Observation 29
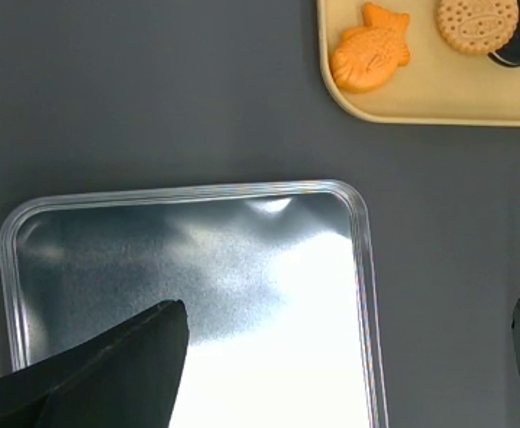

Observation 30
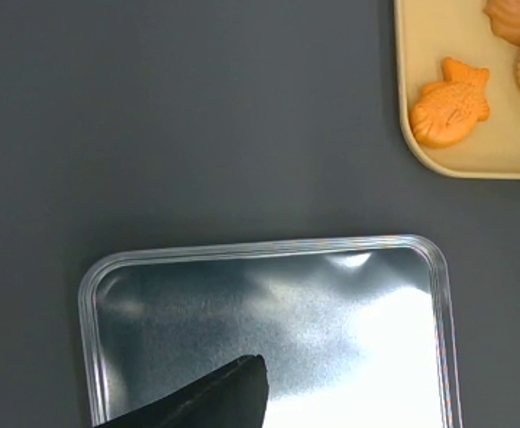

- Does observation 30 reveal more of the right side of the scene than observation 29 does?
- no
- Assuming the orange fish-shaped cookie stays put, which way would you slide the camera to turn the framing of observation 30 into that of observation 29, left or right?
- right
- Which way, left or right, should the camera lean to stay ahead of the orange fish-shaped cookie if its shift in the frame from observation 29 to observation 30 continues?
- right
